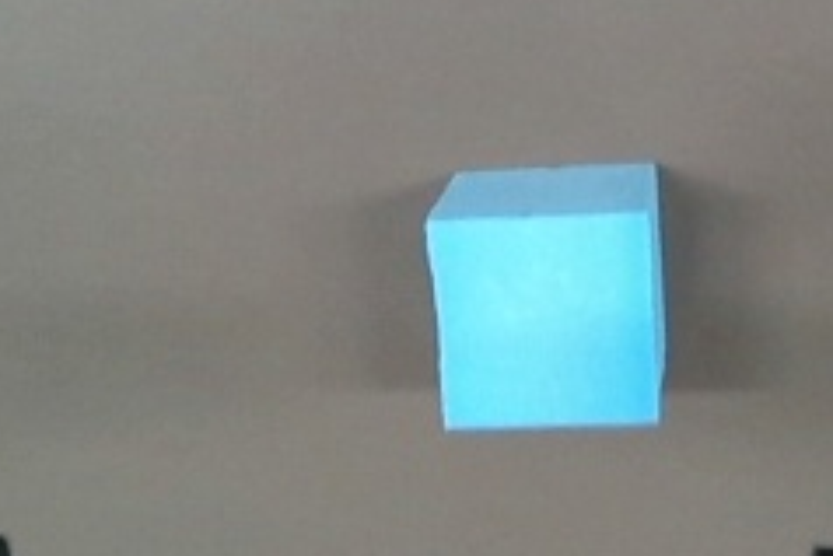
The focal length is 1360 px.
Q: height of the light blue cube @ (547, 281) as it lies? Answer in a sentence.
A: I'd say 2.4 inches.
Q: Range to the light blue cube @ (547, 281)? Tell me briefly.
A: 14.3 inches from the camera.
